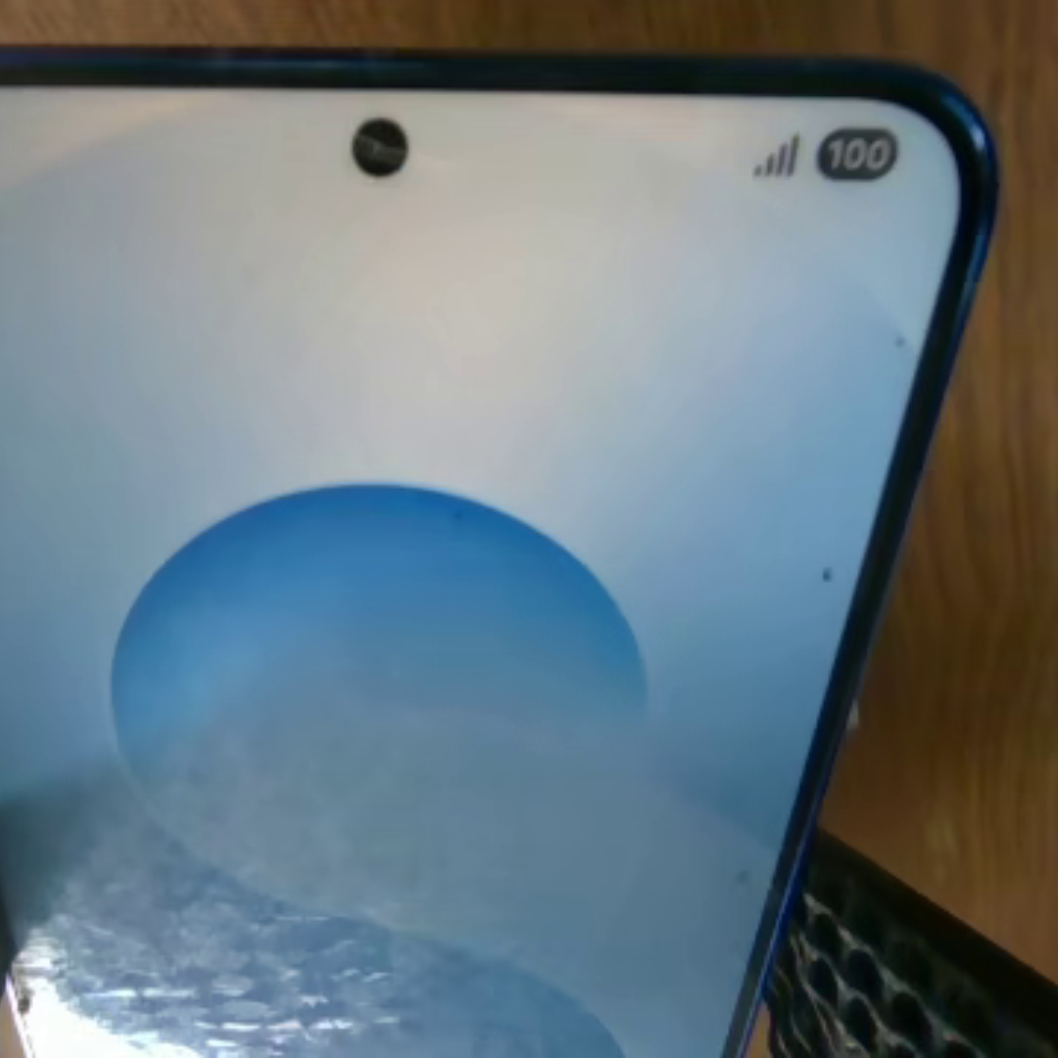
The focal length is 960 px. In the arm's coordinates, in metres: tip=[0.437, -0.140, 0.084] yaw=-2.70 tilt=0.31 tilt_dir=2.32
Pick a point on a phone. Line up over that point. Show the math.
Phone: pixel (395, 365)
Where the gripper would land: (392, 868)
Gap right in the picture ≈ 0.001 m
Gap up in the picture ≈ 0.054 m
Picture right, in the arm's axes = (cos(yaw), sin(yaw)) = (cos(-2.70), sin(-2.70)) = (-0.904, -0.427)
Picture up, in the arm's axes = (-sin(yaw), cos(yaw)) = (0.427, -0.904)
Move = gap right * picture right + gap up * picture up = 0.001 * (-0.904, -0.427) + 0.054 * (0.427, -0.904) = (0.022, -0.049) m
Target = tip + move = (0.437, -0.140) + (0.022, -0.049) = (0.459, -0.189) m
Length of the move = sqrt(0.022^2 + (-0.049)^2) = 0.054 m
Already lined up (within 0.02 m)? 0.054 >= 0.02, so no
